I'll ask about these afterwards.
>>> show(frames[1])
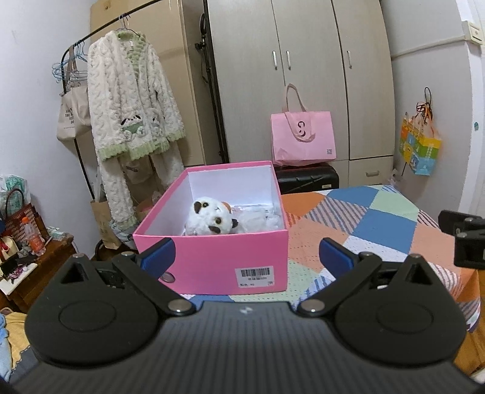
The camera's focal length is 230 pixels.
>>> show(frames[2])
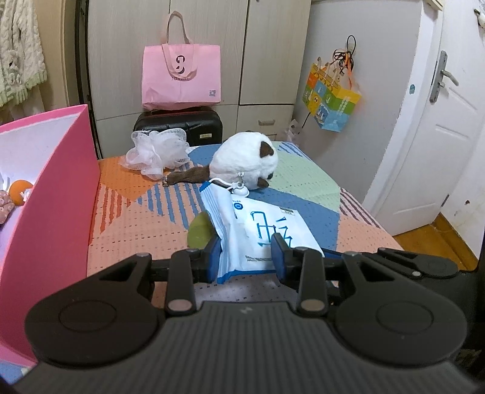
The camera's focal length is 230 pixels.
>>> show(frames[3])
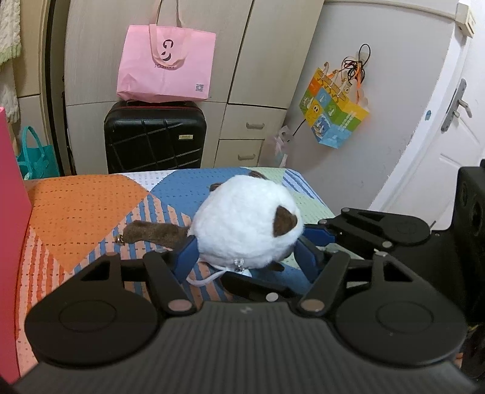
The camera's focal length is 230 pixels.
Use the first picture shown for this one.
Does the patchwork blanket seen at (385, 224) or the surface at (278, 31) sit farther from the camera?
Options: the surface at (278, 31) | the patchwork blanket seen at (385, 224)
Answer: the surface at (278, 31)
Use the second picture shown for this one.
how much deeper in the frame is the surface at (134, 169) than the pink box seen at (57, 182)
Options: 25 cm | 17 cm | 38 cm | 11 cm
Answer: 17 cm
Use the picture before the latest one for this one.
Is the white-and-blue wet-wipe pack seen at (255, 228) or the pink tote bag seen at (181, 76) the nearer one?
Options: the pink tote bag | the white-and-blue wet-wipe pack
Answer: the white-and-blue wet-wipe pack
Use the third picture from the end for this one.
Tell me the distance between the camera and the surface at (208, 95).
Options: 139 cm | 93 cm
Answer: 139 cm
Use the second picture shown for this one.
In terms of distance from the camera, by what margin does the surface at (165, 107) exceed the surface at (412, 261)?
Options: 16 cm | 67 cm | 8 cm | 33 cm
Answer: 67 cm
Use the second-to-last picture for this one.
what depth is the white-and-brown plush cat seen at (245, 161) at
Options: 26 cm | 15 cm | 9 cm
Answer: 26 cm
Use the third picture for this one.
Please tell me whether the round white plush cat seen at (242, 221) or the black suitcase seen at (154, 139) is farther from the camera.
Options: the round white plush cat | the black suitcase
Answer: the black suitcase
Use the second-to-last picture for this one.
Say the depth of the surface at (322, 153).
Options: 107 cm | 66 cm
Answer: 107 cm
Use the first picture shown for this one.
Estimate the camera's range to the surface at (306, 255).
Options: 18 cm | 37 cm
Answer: 37 cm
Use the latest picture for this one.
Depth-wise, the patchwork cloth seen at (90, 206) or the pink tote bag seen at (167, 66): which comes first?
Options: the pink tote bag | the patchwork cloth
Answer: the patchwork cloth
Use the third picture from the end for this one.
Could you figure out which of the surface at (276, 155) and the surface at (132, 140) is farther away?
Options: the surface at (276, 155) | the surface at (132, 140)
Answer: the surface at (276, 155)
